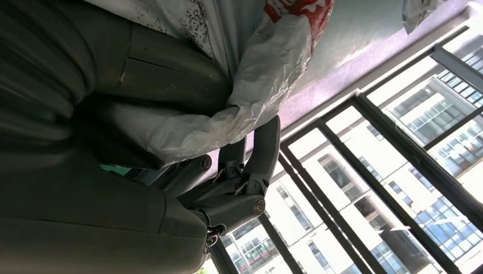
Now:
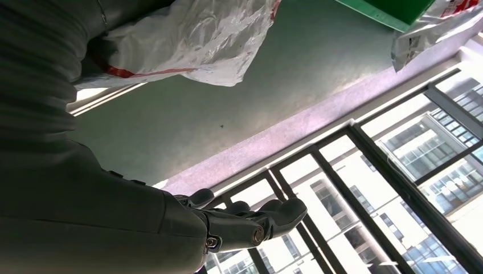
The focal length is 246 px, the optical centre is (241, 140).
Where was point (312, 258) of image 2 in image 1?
[326, 228]
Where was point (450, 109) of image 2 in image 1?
[459, 70]
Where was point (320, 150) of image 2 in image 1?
[327, 123]
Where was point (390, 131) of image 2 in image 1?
[396, 98]
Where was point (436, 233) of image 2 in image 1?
[447, 195]
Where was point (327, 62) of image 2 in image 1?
[336, 30]
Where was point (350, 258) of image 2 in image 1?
[362, 226]
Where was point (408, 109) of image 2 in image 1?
[414, 74]
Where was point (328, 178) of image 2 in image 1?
[336, 150]
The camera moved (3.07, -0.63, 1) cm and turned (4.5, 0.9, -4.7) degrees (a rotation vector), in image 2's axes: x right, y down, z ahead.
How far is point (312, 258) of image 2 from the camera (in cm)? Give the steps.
In image 1: (326, 228)
Lens distortion: small
Corrected for the turn = (326, 228) rotated by (-4.5, -0.9, 4.7) degrees = (316, 257)
Shift in x = 316 - 312 = 4 px, too small to triangulate
Depth ~ 271.0 cm
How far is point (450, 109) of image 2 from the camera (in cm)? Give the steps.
In image 1: (459, 70)
Lens distortion: small
Corrected for the turn = (459, 70) rotated by (-4.5, -0.9, 4.7) degrees = (453, 109)
Shift in x = 453 - 450 = 3 px, too small to triangulate
Depth ~ 352.6 cm
